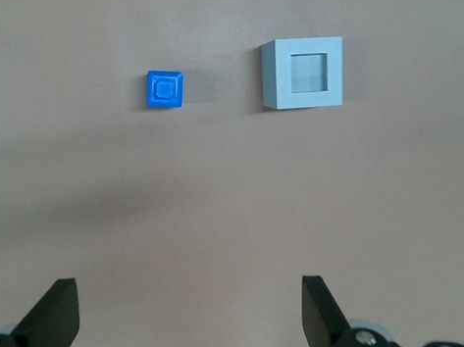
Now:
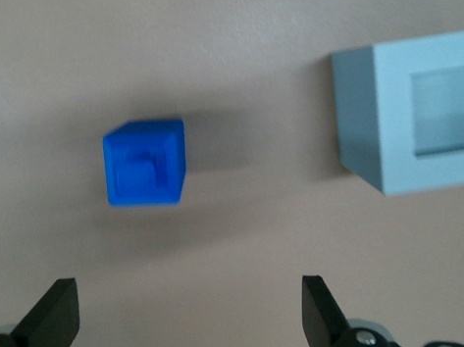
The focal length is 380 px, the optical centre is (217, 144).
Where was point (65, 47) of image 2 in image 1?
[122, 28]
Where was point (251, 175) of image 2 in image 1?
[215, 107]
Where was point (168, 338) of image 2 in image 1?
[161, 198]
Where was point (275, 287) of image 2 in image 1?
[224, 171]
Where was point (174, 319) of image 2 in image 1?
[166, 186]
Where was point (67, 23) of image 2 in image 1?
[124, 15]
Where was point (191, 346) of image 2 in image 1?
[174, 204]
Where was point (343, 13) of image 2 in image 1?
[268, 26]
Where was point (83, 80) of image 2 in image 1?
[130, 47]
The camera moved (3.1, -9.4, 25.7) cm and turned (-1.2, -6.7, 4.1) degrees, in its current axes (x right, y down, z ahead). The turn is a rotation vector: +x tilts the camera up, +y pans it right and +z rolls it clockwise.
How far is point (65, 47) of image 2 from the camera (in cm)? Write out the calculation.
Same point in image 1: (122, 28)
Lens distortion: small
Corrected for the turn = (122, 28) rotated by (1.2, 6.7, -4.1) degrees = (159, 27)
Disparity in x = 159 − 65 = 94 px
Pixels from centre = 159 − 217 = -58 px
Depth = (focal length × move right − pixels from centre × move ahead) ÷ disparity = (380 × 3.1 − (-58) × 25.7) ÷ 94 = (1178 − (-1490.6)) ÷ 94 = 2668.6 ÷ 94 = 28.4 cm
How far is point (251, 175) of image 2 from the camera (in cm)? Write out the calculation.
Same point in image 1: (215, 107)
Lens distortion: small
Corrected for the turn = (215, 107) rotated by (1.2, 6.7, -4.1) degrees = (257, 97)
Disparity in y = 97 − 175 = -78 px
Pixels from centre = 97 − 144 = -47 px
Depth = (focal length × move down − pixels from centre × move ahead) ÷ disparity = (380 × (-9.4) − (-47) × 25.7) ÷ (-78) = (-3572 − (-1207.9)) ÷ (-78) = -2364.1 ÷ (-78) = 30.3 cm
